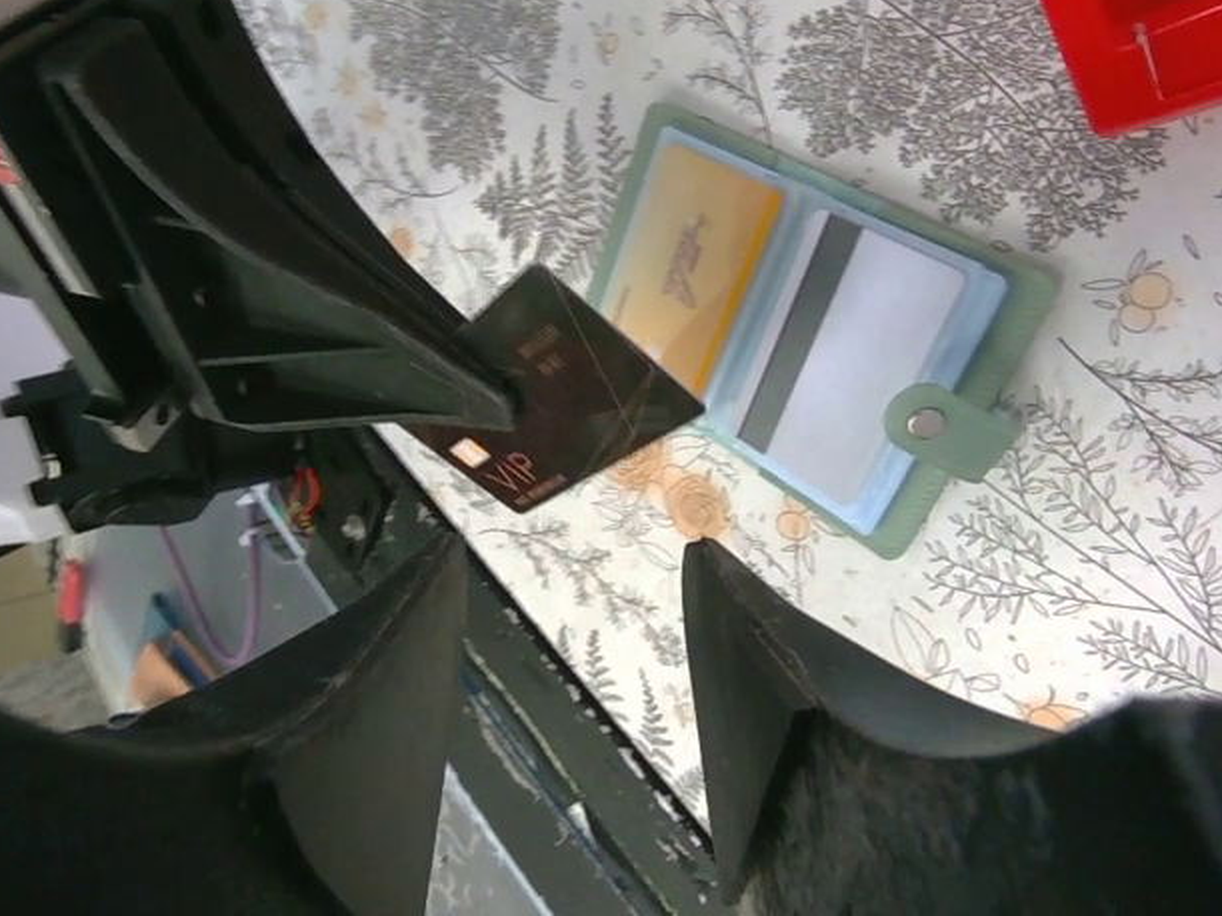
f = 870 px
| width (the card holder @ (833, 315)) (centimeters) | 10 |
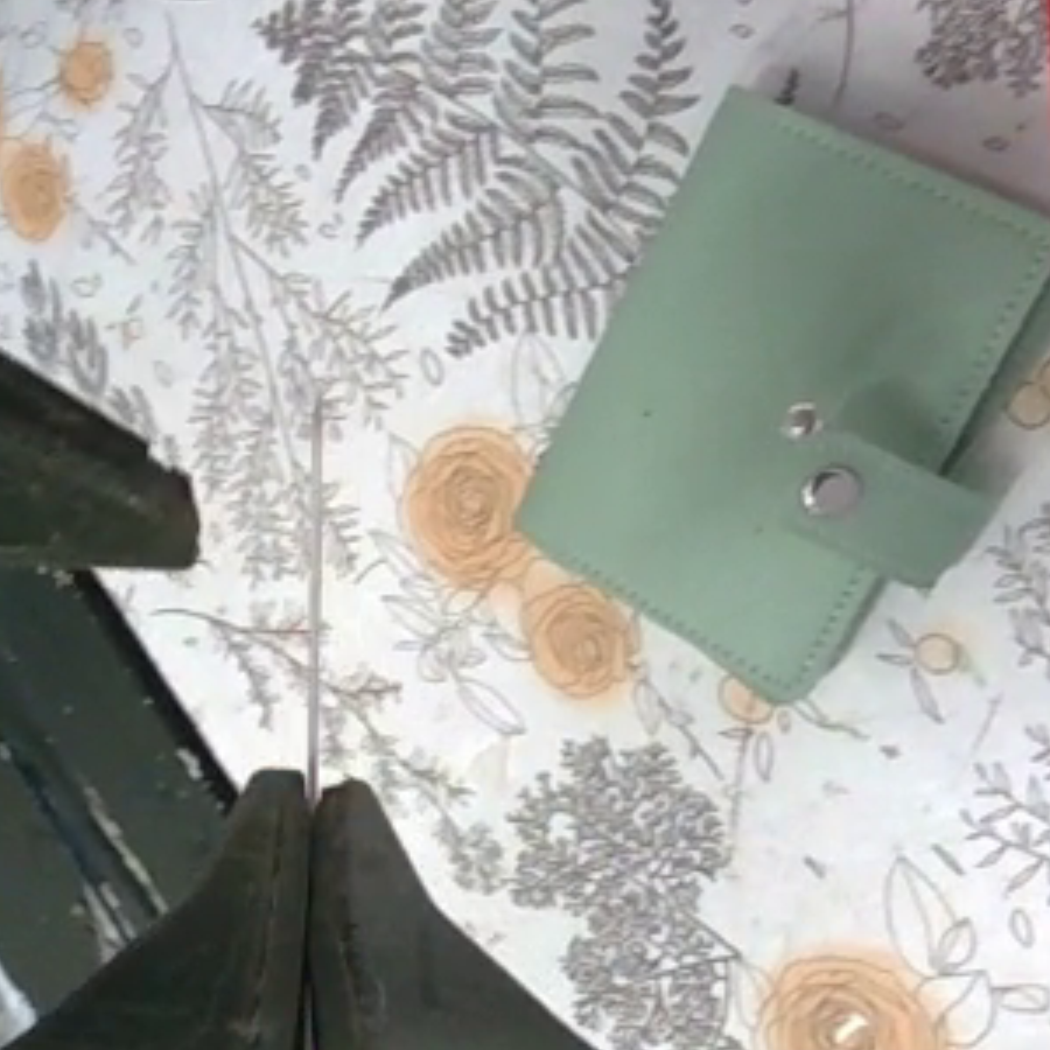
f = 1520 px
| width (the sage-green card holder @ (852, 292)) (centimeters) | 8 |
